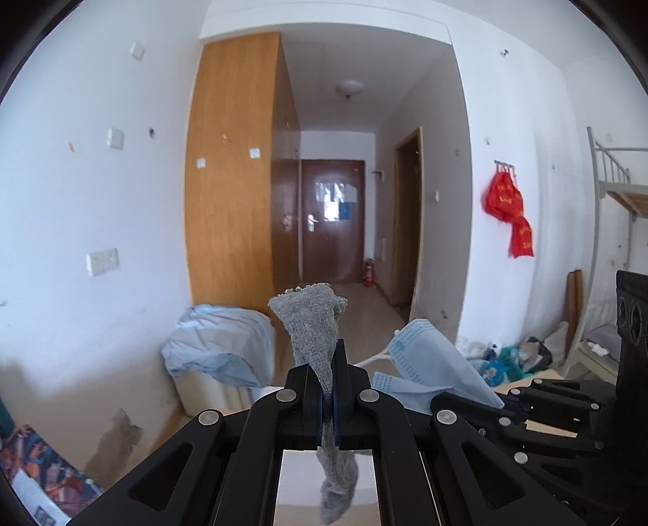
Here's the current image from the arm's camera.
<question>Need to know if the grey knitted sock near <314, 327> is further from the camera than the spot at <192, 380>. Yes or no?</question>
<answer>no</answer>
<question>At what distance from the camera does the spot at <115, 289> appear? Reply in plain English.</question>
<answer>Measured from the camera, the spot at <115, 289> is 785 mm away.</answer>
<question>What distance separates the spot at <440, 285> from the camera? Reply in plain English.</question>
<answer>The estimated depth of the spot at <440, 285> from the camera is 1867 mm.</answer>
